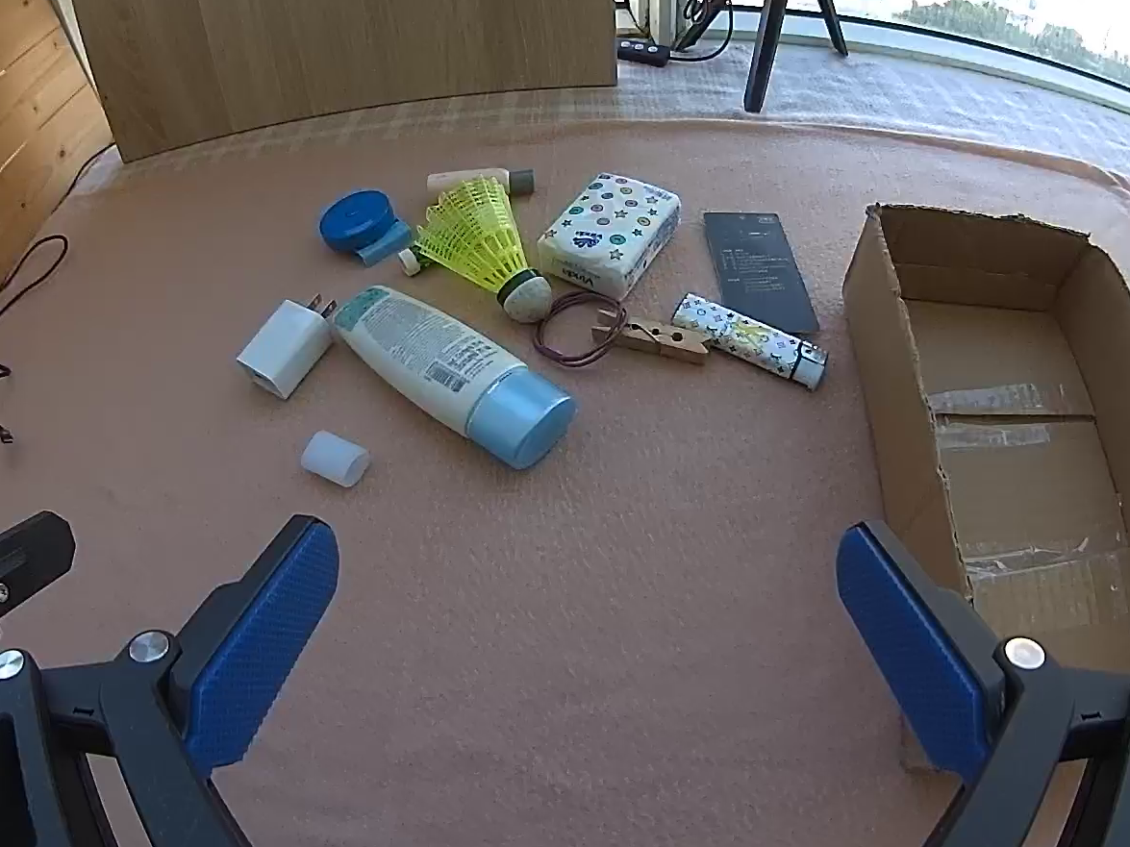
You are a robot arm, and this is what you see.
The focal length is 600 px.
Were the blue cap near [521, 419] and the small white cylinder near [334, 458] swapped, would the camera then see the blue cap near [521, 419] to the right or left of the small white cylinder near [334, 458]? left
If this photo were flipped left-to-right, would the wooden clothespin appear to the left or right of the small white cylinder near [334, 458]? left
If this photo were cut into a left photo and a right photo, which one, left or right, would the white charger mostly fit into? left
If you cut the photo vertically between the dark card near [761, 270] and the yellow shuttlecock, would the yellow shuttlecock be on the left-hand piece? yes
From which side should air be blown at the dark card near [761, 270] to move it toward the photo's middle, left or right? right
